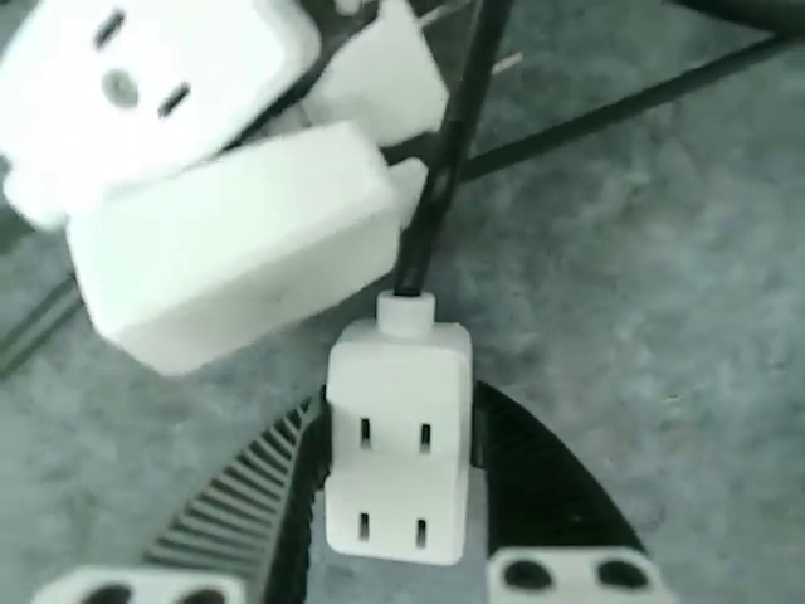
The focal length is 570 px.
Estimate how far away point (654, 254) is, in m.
0.13
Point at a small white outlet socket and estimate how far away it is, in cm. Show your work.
Location: (400, 472)
Endpoints: (331, 425), (472, 430)
Span in pixels = √((472 − 331)² + (430 − 425)²) = 141 px
Real span ≈ 2.8 cm
Distance from the camera = focal length × real span ÷ span in pixels = 570 × 2.8 ÷ 141 = 11.3 cm
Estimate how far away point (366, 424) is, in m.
0.12
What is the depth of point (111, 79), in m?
0.08
